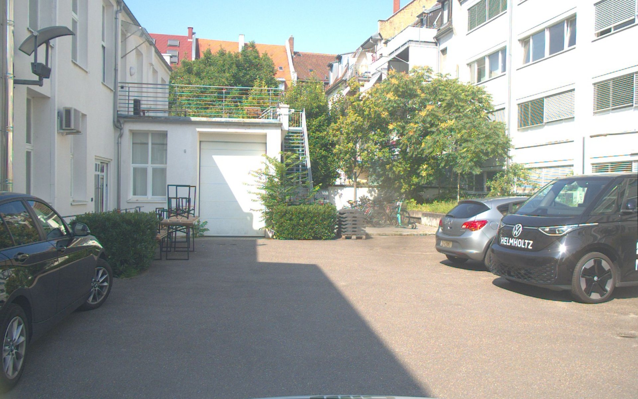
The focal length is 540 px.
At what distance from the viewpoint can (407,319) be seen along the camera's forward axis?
656 centimetres

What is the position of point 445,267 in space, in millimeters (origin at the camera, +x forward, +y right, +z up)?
(11354, 2560, -1426)

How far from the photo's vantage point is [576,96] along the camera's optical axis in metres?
22.7

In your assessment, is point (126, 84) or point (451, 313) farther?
point (126, 84)

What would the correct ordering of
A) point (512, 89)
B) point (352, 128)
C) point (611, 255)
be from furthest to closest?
point (512, 89) > point (352, 128) > point (611, 255)

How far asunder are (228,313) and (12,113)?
21.6 feet

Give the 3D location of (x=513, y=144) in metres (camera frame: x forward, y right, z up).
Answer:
(27.17, 9.57, 2.52)

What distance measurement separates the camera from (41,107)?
12728 mm

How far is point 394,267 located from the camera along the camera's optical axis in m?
11.1

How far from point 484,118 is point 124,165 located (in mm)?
17004

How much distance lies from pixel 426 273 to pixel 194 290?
4.46 meters

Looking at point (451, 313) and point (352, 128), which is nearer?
point (451, 313)

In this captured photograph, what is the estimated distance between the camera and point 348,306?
284 inches

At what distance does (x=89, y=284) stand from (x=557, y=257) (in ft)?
21.2

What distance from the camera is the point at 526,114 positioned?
87.8 ft

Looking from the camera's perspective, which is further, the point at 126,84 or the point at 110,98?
the point at 126,84

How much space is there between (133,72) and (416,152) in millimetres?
13132

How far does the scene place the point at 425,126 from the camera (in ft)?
86.3

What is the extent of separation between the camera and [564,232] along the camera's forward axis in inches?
312

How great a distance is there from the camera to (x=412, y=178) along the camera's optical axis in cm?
2730

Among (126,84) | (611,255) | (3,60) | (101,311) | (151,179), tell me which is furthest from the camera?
(126,84)

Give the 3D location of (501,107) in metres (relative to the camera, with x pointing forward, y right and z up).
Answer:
(28.28, 9.33, 4.46)

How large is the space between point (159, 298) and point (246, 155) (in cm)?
1295
